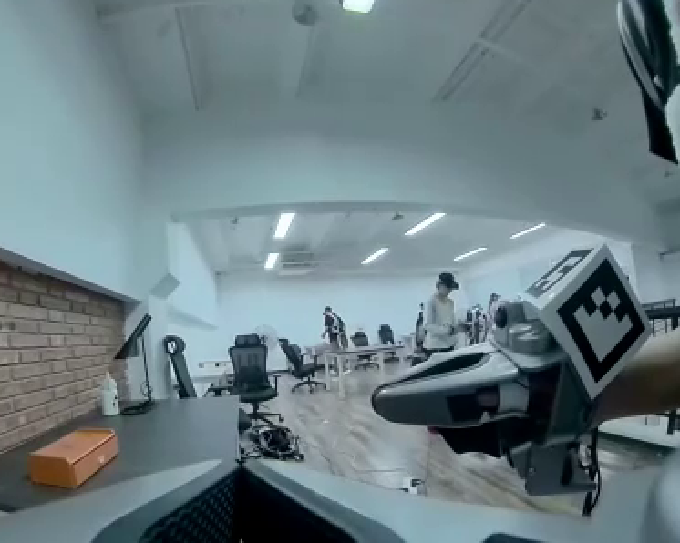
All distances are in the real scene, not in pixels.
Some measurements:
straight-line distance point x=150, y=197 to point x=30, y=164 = 1.4 m
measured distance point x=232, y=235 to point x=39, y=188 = 4.0 m
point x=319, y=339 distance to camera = 5.2 m
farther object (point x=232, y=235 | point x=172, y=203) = Point x=232, y=235
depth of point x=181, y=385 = 1.7 m
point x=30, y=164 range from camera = 0.6 m
